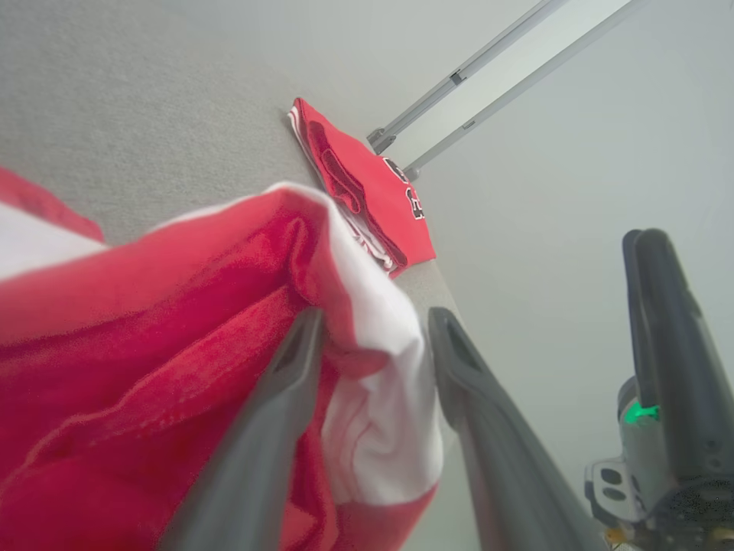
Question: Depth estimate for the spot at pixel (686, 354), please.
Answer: From where the picture was taken, the spot at pixel (686, 354) is about 10.2cm away.

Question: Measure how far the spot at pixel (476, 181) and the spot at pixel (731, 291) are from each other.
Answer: The vector from the spot at pixel (476, 181) to the spot at pixel (731, 291) has a length of 58.5cm.

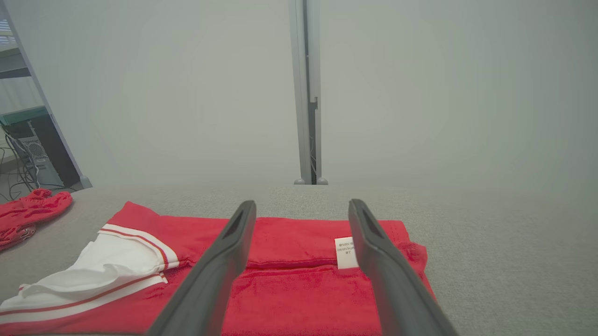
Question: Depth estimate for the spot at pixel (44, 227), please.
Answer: From where the picture was taken, the spot at pixel (44, 227) is about 37.3cm away.

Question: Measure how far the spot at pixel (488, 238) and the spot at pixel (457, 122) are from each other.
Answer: The vector from the spot at pixel (488, 238) to the spot at pixel (457, 122) has a length of 45.8cm.

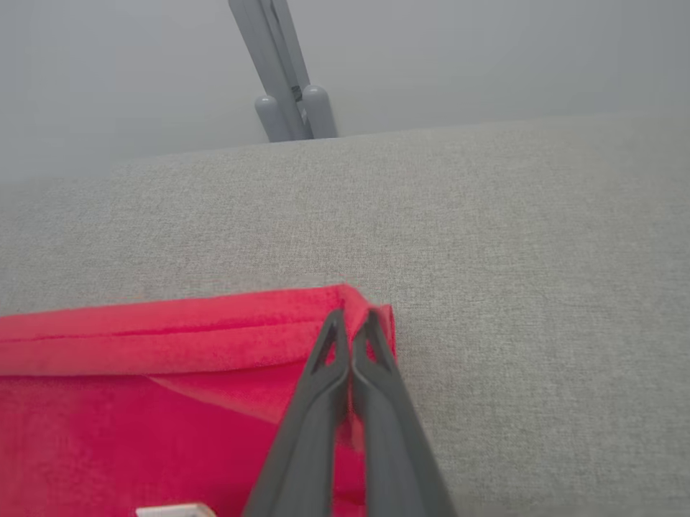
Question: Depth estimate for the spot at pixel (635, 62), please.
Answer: From where the picture was taken, the spot at pixel (635, 62) is about 45.8cm away.

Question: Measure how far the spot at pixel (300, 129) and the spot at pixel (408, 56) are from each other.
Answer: The vector from the spot at pixel (300, 129) to the spot at pixel (408, 56) has a length of 20.2cm.

